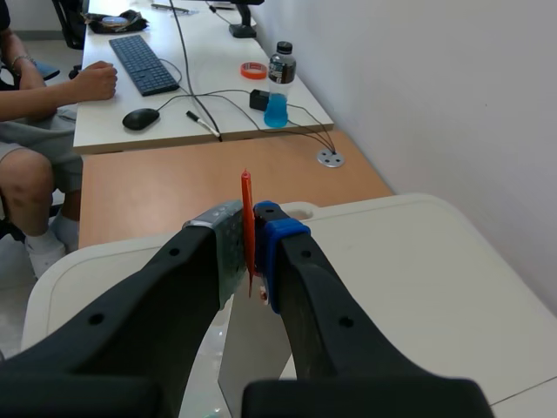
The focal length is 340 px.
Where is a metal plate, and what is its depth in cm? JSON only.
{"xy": [327, 158], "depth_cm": 89.0}
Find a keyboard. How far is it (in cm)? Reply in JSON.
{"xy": [151, 78], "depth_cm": 102.5}
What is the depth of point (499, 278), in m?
0.412
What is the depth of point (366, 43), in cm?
82.5
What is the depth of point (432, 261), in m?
0.419
